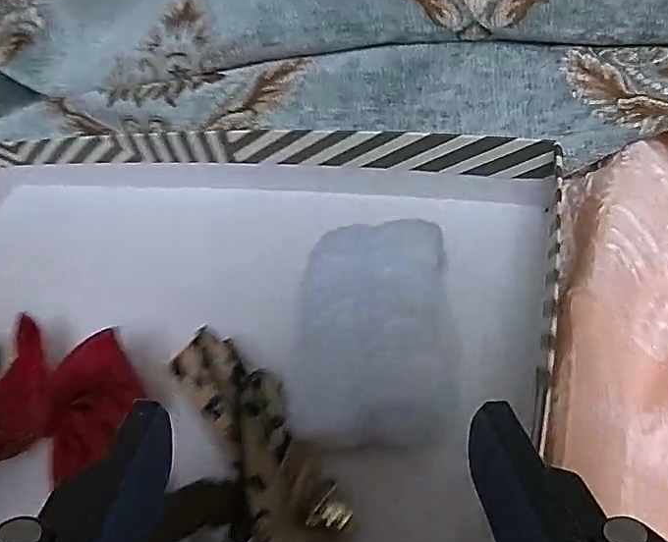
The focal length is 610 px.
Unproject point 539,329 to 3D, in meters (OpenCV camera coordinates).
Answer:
(0.074, 0.021, 0.209)

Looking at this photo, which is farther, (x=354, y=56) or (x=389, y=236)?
(x=354, y=56)

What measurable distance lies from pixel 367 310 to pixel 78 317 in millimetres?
152

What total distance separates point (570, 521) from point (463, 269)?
16.3cm

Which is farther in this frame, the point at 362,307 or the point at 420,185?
the point at 420,185

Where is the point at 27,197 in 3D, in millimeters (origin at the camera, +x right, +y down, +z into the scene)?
(-188, -45, 337)

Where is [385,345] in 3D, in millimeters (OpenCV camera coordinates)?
(15, 22, 179)

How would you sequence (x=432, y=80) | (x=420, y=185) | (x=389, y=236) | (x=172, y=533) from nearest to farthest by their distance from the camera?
1. (x=172, y=533)
2. (x=389, y=236)
3. (x=420, y=185)
4. (x=432, y=80)

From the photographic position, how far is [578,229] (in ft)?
0.706

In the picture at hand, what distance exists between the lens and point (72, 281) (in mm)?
282

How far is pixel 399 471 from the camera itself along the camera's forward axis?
7.49 inches

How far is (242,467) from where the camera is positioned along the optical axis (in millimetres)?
182

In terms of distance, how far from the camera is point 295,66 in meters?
0.312

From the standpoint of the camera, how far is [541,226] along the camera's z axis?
0.230 meters

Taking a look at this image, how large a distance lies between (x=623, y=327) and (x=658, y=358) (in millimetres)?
23

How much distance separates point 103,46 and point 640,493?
1.230ft

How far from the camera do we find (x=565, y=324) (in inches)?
7.10

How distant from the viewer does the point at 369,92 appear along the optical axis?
0.298 metres

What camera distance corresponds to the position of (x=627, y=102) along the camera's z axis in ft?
0.815

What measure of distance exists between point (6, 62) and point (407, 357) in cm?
36.0

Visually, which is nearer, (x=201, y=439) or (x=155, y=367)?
(x=201, y=439)

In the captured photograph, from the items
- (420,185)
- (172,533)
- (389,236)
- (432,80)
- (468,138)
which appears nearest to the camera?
(172,533)

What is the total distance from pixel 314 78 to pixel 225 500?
21.7 cm
